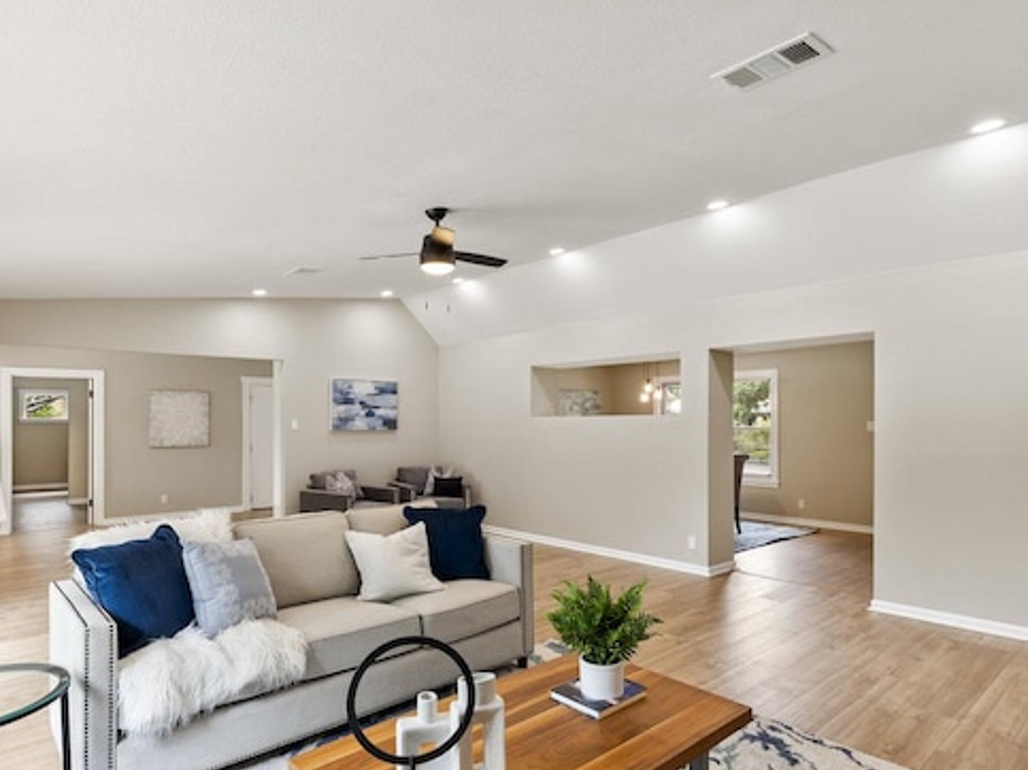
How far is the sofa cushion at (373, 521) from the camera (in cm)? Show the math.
Opposite edges: (347, 522), (406, 519)
True size ~ 32.0 cm
Size in pixels = sqrt((406 - 347)**2 + (522 - 519)**2) = 59 px
Focal length ~ 650 px
Distance = focal length * true size / size in pixels = 650 * 32.0 / 59 = 352.5 cm
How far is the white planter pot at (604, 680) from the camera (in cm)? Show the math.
Opposite edges: (578, 680), (624, 680)
True size ~ 14.0 cm
Size in pixels = 624 - 578 = 46 px
Distance = focal length * true size / size in pixels = 650 * 14.0 / 46 = 197.8 cm
